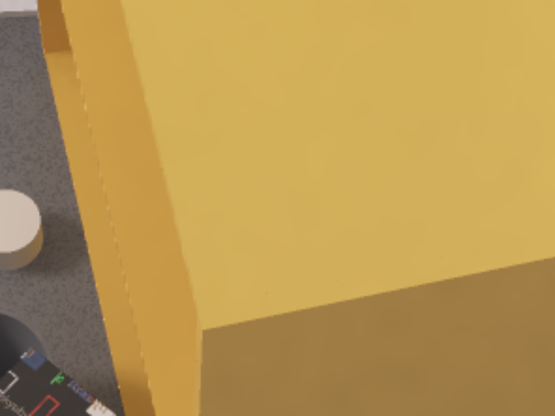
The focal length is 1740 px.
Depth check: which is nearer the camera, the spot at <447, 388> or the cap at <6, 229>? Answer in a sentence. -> Looking at the spot at <447, 388> and the cap at <6, 229>, the camera sits closer to the spot at <447, 388>.
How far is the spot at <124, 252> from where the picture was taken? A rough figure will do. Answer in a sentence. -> As far as I can tell, the spot at <124, 252> is 87 cm from the camera.
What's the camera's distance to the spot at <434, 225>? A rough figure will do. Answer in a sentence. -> In this image, the depth of the spot at <434, 225> is roughly 56 cm.
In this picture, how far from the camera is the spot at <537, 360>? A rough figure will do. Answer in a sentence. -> The range from the camera to the spot at <537, 360> is 64 cm.
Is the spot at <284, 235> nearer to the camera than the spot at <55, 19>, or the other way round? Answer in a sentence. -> In the comparison between the spot at <55, 19> and the spot at <284, 235>, the closer to the camera is the spot at <284, 235>.
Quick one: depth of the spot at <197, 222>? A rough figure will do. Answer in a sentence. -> The image puts the spot at <197, 222> at a depth of 55 cm.
